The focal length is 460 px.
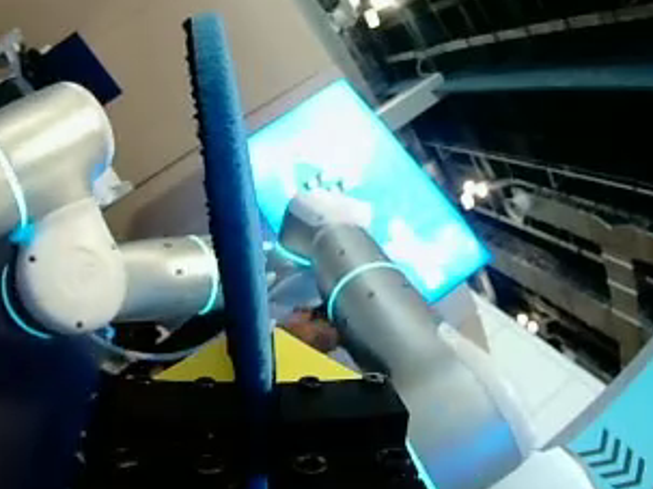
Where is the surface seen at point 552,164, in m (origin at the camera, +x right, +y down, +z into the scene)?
(3.869, -1.166, 6.991)

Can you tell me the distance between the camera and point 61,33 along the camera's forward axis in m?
1.869

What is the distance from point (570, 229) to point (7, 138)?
857.6cm

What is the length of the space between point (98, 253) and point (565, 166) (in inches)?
304.85

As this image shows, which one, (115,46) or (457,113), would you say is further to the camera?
(457,113)

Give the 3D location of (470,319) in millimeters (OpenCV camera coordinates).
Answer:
(813, 444, 2470)

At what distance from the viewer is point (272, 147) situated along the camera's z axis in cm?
191.7

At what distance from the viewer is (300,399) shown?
0.088 meters

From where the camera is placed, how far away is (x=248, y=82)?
209.6cm

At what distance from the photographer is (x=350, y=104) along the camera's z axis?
1.890m

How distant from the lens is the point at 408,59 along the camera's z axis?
27.962ft

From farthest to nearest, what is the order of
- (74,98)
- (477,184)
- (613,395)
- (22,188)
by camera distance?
(477,184) → (613,395) → (74,98) → (22,188)

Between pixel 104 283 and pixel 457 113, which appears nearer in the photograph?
pixel 104 283

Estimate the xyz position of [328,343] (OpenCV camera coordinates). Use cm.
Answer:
(1.2, 31.6, 143.3)

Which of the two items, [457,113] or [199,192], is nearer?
[199,192]

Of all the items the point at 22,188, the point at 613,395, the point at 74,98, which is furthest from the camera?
the point at 613,395

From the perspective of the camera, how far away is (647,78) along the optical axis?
4.123m

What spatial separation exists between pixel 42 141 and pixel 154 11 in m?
2.073

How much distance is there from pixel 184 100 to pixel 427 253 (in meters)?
1.344

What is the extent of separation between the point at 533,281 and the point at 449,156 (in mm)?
3186

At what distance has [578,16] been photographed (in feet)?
15.945

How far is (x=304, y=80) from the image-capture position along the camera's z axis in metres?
2.141

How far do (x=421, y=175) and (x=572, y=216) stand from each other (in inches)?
264.78
